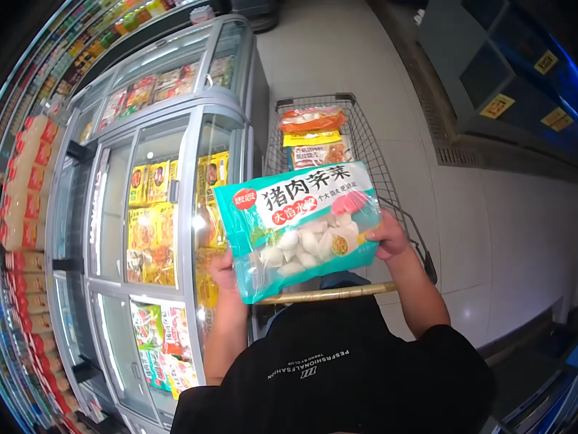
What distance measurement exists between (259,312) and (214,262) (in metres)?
1.480

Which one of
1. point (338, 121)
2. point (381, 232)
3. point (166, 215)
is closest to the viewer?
point (381, 232)

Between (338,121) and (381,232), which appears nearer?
(381,232)

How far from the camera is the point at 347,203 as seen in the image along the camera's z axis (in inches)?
14.35

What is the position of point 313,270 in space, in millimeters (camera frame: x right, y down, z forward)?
(42, 90, 365)

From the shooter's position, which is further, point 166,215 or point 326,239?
point 166,215

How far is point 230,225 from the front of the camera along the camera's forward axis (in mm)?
383

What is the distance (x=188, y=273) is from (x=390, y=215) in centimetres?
59.7

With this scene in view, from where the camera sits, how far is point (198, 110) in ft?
2.418

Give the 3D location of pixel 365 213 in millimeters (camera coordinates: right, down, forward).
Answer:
(130, -7, 365)

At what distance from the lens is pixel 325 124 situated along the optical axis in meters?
0.820

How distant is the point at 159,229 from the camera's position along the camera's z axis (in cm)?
98.2

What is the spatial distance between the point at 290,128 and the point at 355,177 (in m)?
0.584

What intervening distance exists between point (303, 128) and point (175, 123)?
0.537 m

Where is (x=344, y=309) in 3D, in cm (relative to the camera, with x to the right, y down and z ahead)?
(14.4, 24.2, 53.5)

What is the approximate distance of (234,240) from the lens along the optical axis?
0.368 metres

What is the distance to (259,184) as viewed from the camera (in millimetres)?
386

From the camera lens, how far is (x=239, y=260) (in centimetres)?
36.2

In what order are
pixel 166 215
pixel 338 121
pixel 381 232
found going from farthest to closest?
pixel 166 215 → pixel 338 121 → pixel 381 232

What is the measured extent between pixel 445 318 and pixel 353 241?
269 mm

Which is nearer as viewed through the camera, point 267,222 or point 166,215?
point 267,222

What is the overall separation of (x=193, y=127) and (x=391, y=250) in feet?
2.534

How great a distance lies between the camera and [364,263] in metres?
0.379
